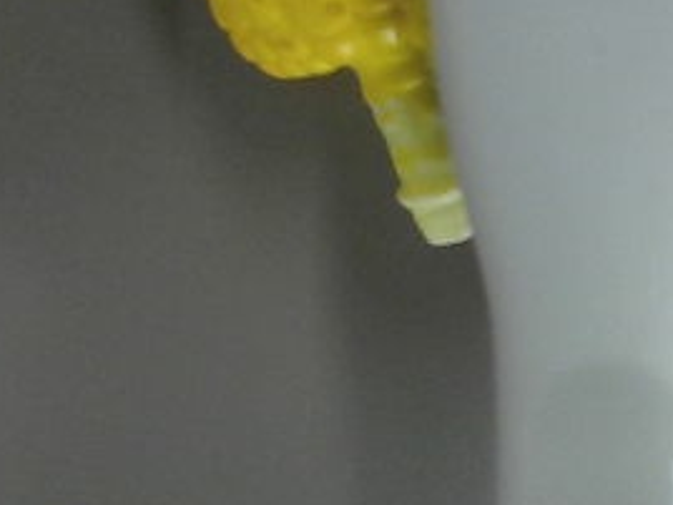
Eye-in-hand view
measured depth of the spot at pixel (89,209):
217 mm
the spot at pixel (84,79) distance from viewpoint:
210 mm
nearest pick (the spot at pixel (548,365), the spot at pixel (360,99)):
The spot at pixel (548,365)
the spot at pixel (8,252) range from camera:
221 mm
